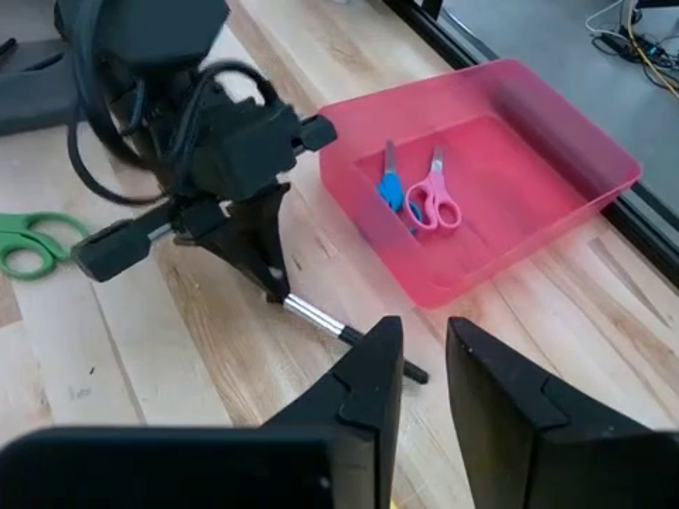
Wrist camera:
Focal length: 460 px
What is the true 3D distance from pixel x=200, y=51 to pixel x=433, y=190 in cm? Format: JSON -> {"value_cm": 26}
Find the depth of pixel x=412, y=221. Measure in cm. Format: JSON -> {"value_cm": 40}
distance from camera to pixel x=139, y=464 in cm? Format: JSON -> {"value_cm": 4}
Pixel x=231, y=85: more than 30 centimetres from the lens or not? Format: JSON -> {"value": true}
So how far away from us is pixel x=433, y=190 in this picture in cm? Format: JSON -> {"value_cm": 42}
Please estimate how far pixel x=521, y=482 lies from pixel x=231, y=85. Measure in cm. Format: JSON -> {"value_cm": 50}
